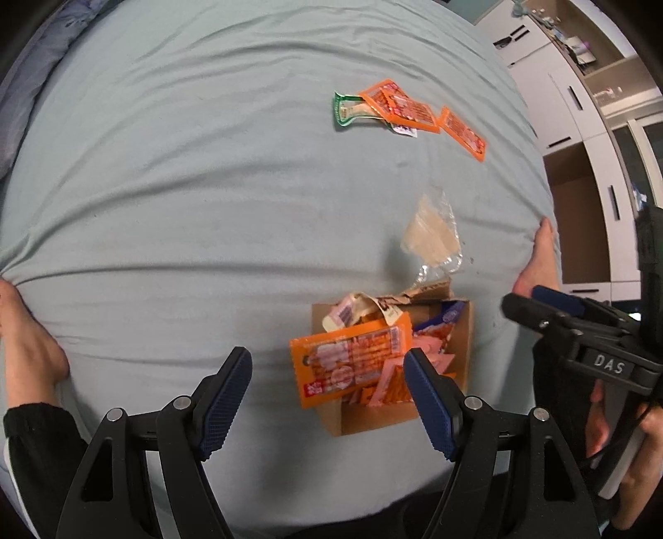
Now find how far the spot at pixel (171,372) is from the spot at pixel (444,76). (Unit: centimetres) 66.3 centimetres
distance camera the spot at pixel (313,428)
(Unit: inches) 10.2 inches
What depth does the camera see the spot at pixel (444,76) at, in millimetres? 354 millimetres
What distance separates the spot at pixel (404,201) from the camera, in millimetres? 303 millimetres
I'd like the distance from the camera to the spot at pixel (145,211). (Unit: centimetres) 21.1 centimetres
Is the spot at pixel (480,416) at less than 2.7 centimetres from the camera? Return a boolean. false
